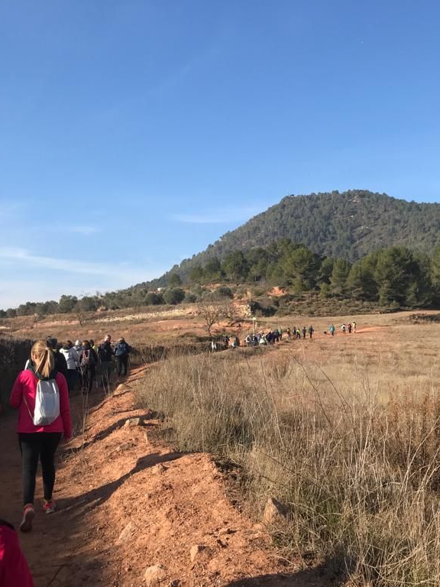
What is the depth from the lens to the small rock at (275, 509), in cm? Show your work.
Opposite edges: (270, 497), (270, 524)
True size across the line of sight ≈ 20.0 cm
Size in pixels = 524 − 497 = 27 px
Focal length ≈ 490 px
Depth = focal length × true size / size in pixels = 490 × 20.0 / 27 = 363.0 cm
